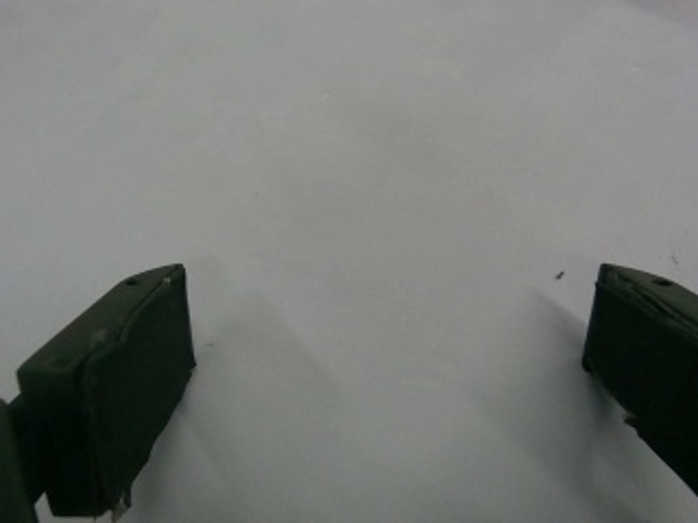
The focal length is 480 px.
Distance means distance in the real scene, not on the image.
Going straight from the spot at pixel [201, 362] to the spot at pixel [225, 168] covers 52 mm.
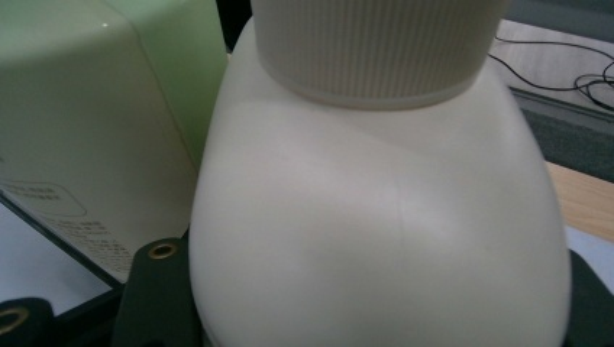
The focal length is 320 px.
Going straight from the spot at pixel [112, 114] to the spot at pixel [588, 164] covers 1481 mm.
